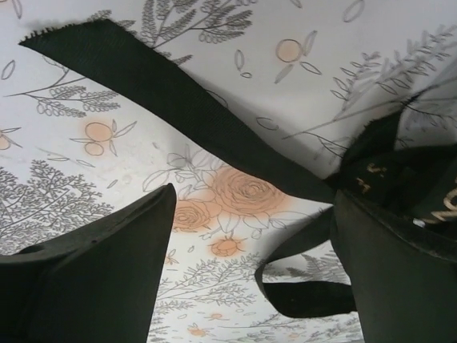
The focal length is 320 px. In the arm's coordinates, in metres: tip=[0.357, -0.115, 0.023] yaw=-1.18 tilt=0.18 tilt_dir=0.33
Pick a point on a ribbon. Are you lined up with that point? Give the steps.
Ribbon: pixel (160, 98)
Going straight down, the gripper lands at: (254, 176)
Offset right in the picture ≈ -0.038 m
Offset up in the picture ≈ 0.046 m
Picture right, in the arm's axes = (cos(yaw), sin(yaw)) = (cos(-1.18), sin(-1.18)) = (0.381, -0.925)
Picture up, in the arm's axes = (-sin(yaw), cos(yaw)) = (0.925, 0.381)
Move = offset right × picture right + offset up × picture up = -0.038 × (0.381, -0.925) + 0.046 × (0.925, 0.381) = (0.028, 0.053) m
Goal = tip + move = (0.357, -0.115) + (0.028, 0.053) = (0.385, -0.062) m
Length of the move = √(0.028² + 0.053²) = 0.060 m
Lined up (within 0.02 m)? 0.060 ≥ 0.02, so no
